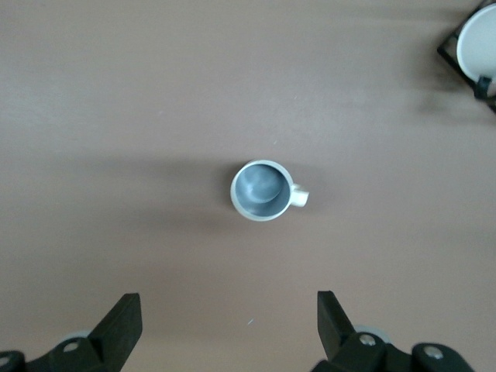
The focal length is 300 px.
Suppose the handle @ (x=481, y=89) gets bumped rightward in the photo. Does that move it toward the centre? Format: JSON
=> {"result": "no"}
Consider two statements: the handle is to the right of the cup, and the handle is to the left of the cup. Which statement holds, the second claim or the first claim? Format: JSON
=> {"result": "the first claim"}
